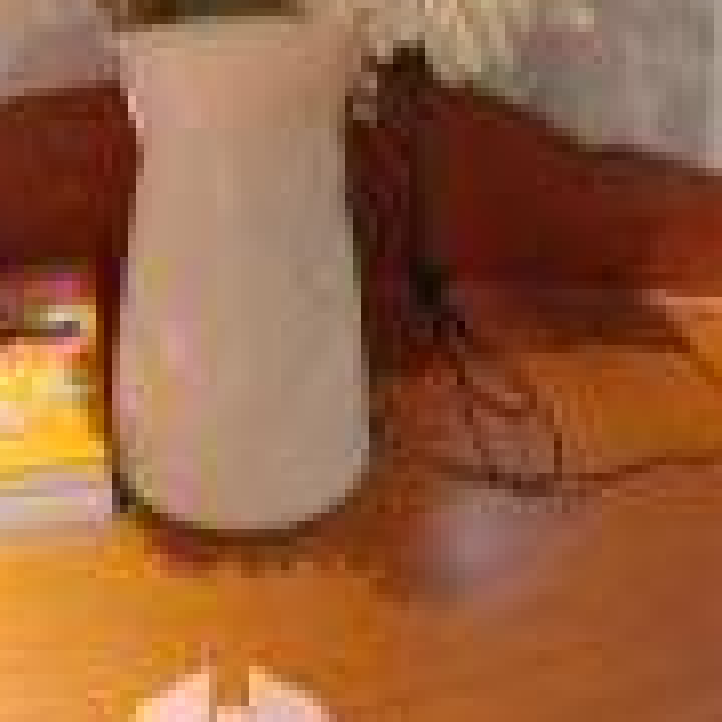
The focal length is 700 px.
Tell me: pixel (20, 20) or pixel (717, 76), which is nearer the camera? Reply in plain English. Pixel (20, 20) sits closer.
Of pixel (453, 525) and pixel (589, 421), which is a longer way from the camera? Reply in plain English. Pixel (589, 421) is further.
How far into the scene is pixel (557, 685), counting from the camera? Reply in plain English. 0.259 metres from the camera.
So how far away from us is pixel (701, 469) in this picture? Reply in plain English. 0.406 metres from the camera.
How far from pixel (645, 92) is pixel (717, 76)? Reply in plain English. Looks like 0.079 metres.
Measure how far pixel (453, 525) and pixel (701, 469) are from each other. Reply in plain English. Roughly 0.190 metres in a straight line.
